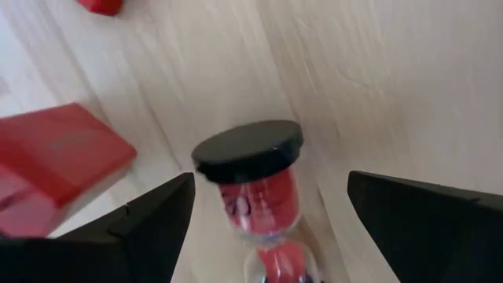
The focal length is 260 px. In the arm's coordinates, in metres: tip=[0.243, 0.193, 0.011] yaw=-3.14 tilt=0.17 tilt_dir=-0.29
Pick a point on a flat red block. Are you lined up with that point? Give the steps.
Flat red block: pixel (54, 160)
Spot straight below the gripper: (275, 185)
Offset right in the image ≈ -0.088 m
Offset up in the image ≈ 0.012 m
Image right, in the arm's axes = (cos(yaw), sin(yaw)) = (cos(-3.14), sin(-3.14)) = (-1.000, -0.002)
Image up, in the arm's axes = (-sin(yaw), cos(yaw)) = (0.002, -1.000)
Move = offset right × image right + offset up × image up = -0.088 × (-1.000, -0.002) + 0.012 × (0.002, -1.000) = (0.088, -0.012) m
Goal = tip + move = (0.243, 0.193) + (0.088, -0.012) = (0.331, 0.181) m
Length of the move = √(0.088² + (-0.012)²) = 0.089 m
Lined up (within 0.02 m)? 0.089 ≥ 0.02, so no
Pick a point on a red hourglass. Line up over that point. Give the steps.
Red hourglass: pixel (253, 189)
Spot straight below the gripper: (275, 185)
Offset right in the image ≈ -0.008 m
Offset up in the image ≈ 0.003 m
Image right, in the arm's axes = (cos(yaw), sin(yaw)) = (cos(-3.14), sin(-3.14)) = (-1.000, -0.002)
Image up, in the arm's axes = (-sin(yaw), cos(yaw)) = (0.002, -1.000)
Move = offset right × image right + offset up × image up = -0.008 × (-1.000, -0.002) + 0.003 × (0.002, -1.000) = (0.008, -0.003) m
Goal = tip + move = (0.243, 0.193) + (0.008, -0.003) = (0.251, 0.190) m
Length of the move = √(0.008² + (-0.003)²) = 0.009 m
Lined up already (within 0.02 m)? 0.009 < 0.02, so yes
